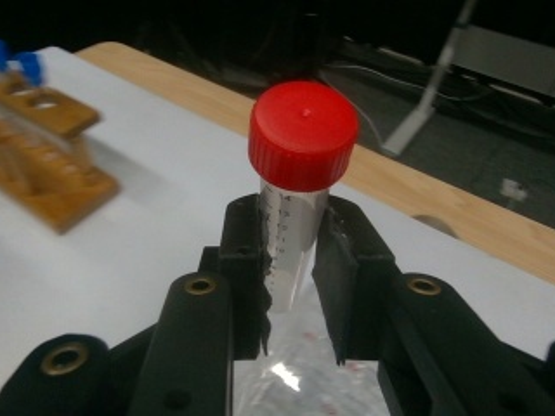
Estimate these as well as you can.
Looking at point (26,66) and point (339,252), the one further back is point (26,66).
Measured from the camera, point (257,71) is 157 cm away.
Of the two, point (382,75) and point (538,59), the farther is point (382,75).
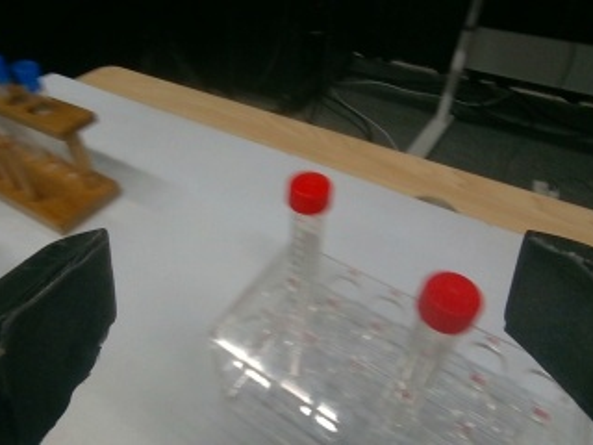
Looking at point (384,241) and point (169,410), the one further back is point (384,241).
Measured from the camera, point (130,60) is 140 cm away.
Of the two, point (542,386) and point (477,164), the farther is point (477,164).
